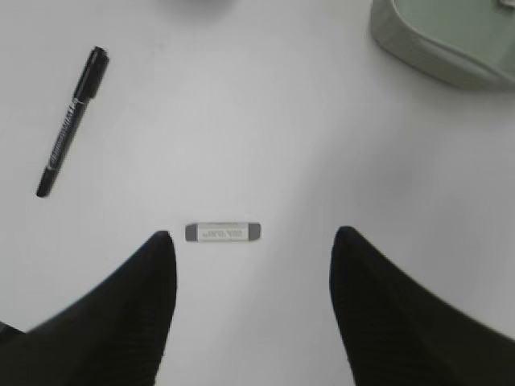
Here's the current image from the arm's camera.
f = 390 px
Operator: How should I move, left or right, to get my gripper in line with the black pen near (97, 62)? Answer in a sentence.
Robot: Relative to the end effector, the black pen near (97, 62) falls on the left.
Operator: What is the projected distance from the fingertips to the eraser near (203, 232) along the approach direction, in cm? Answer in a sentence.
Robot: The axial distance from the jaws to the eraser near (203, 232) is 19.3 cm.
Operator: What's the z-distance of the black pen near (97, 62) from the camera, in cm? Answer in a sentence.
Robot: The camera is separated from the black pen near (97, 62) by 33.1 cm.
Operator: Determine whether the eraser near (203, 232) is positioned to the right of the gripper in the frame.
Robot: No
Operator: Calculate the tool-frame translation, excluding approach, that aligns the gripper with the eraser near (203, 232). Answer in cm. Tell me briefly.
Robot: You'd move 4.2 cm to the left and 11.1 cm down.
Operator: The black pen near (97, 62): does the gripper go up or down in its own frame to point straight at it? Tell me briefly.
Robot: Go up.
